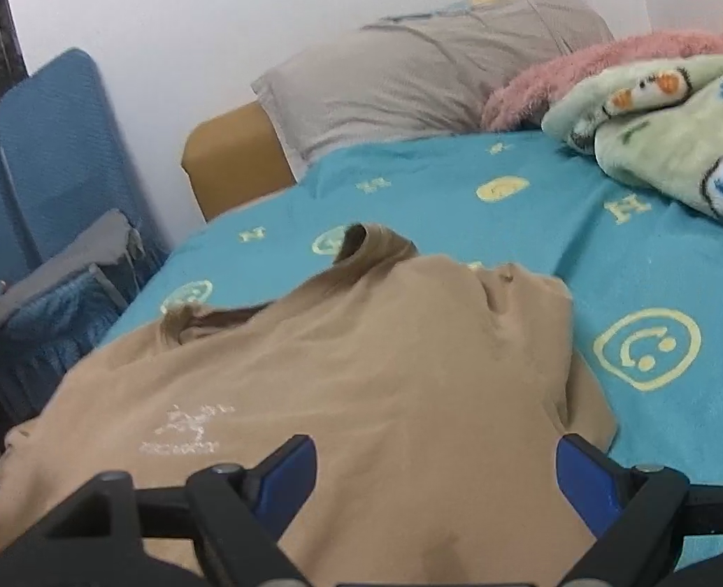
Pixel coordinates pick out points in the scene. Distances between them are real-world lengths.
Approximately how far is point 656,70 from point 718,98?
10.1 cm

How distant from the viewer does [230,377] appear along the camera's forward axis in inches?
14.45

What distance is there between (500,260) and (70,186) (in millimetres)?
1168

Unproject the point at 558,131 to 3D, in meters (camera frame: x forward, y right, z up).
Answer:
(0.596, 0.239, 0.206)

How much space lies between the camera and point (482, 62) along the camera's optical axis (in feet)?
2.765

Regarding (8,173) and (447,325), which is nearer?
(447,325)

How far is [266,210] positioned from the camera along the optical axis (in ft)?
2.753

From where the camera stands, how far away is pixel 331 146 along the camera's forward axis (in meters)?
0.879

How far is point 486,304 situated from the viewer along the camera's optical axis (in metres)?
0.324

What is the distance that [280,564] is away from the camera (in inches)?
2.50

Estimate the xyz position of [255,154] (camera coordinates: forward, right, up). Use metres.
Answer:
(0.997, -0.214, 0.275)

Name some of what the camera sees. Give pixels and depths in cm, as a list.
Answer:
- tan T-shirt [359, 370]: 32.6 cm
- turquoise smiley-print bedsheet [673, 251]: 36.1 cm
- grey pillow [428, 76]: 85.7 cm

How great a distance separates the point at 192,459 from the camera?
29.9cm

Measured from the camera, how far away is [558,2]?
2.787 ft

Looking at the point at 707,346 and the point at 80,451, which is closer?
the point at 707,346

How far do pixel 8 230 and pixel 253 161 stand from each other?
807mm

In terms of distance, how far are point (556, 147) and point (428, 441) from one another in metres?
0.560

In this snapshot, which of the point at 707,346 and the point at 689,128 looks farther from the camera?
the point at 689,128
